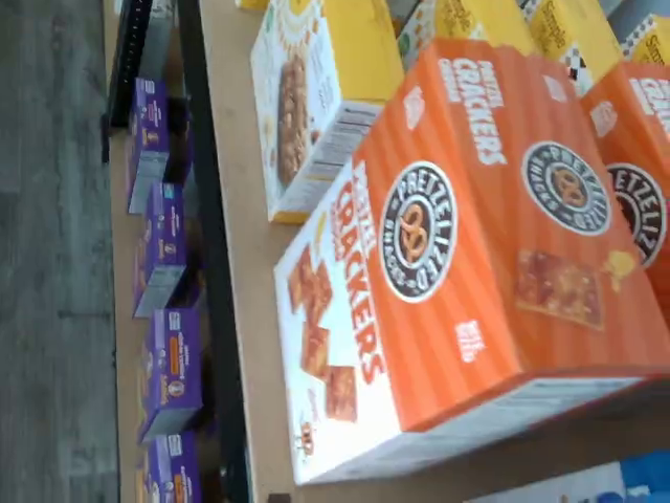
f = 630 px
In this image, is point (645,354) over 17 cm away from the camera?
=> Yep
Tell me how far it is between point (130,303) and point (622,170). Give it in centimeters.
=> Roughly 92.1 cm in a straight line.
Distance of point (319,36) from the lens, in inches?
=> 14.4 in, roughly.
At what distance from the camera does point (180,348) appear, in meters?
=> Its depth is about 0.853 m.
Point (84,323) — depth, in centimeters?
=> It's about 109.1 cm away.
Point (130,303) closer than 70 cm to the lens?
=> Nope
